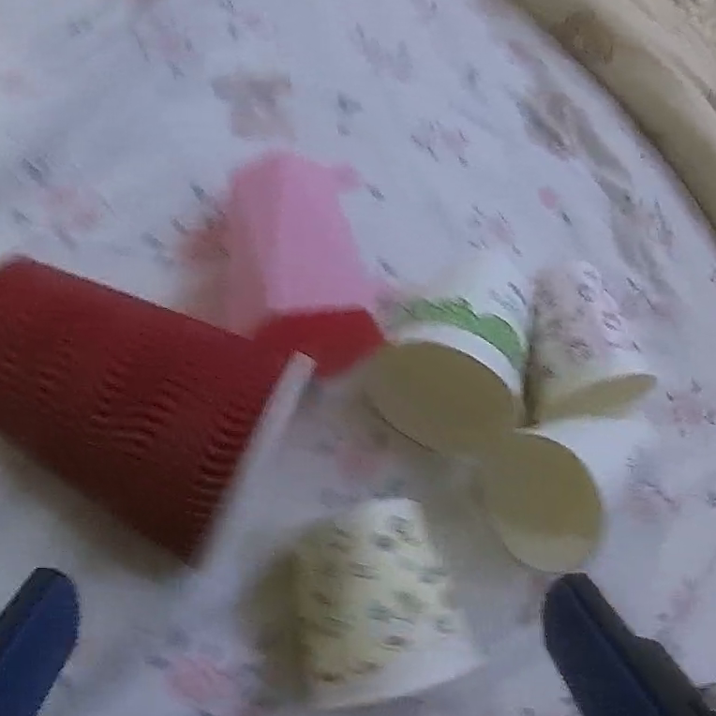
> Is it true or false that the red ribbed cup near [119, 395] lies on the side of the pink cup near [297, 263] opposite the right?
True.
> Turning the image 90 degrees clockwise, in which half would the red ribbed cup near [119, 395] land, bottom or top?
Top.
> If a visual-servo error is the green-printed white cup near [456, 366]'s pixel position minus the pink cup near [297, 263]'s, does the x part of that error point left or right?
Right.
